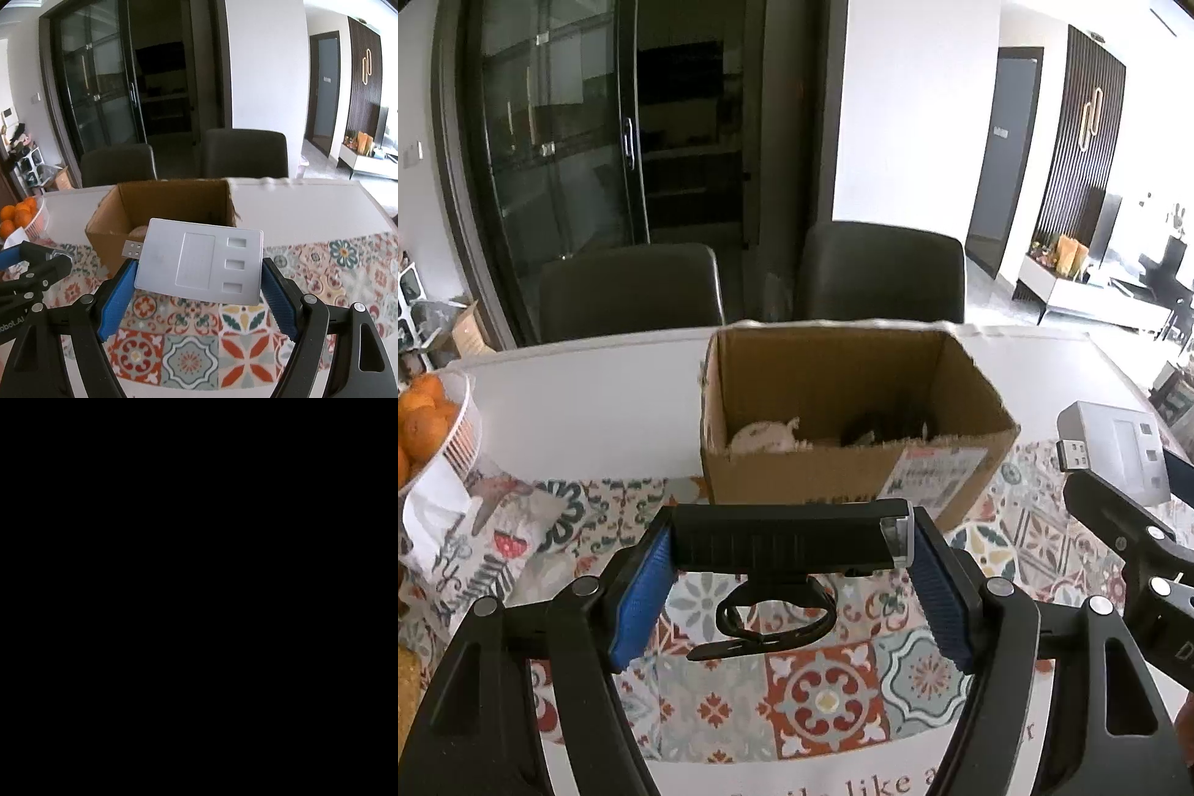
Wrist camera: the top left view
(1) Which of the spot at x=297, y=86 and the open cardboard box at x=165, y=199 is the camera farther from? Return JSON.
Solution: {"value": "spot at x=297, y=86"}
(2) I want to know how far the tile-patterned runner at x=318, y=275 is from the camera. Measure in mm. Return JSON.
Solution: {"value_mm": 320}
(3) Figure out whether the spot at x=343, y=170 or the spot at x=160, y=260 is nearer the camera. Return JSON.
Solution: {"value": "spot at x=160, y=260"}
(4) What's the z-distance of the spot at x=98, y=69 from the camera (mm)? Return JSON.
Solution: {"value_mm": 1124}
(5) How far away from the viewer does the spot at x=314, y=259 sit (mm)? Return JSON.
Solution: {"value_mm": 357}
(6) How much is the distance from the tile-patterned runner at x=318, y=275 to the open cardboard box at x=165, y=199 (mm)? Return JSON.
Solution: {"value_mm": 368}
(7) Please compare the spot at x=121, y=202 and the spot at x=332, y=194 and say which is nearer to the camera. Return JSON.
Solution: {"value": "spot at x=121, y=202"}
